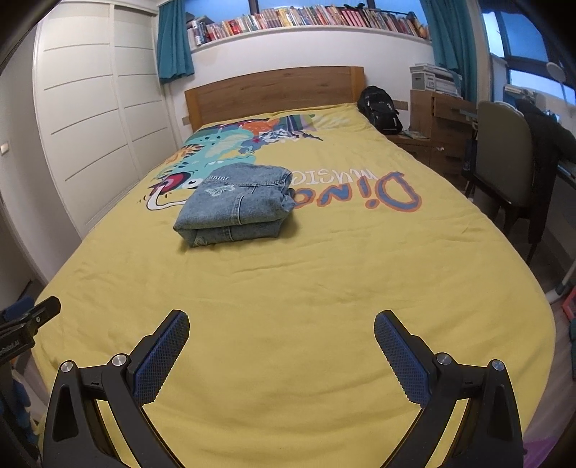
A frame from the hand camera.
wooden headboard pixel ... (273, 94)
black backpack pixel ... (381, 107)
